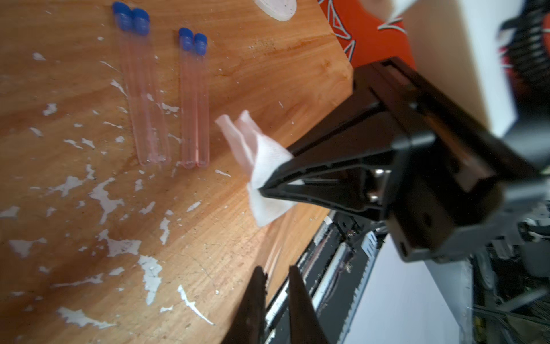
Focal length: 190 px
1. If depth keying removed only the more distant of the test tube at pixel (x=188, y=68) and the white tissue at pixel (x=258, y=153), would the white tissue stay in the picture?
yes
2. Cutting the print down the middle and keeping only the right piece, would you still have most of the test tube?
no
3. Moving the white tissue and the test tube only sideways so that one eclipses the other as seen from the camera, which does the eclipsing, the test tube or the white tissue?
the white tissue
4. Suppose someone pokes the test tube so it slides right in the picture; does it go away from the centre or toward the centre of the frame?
toward the centre
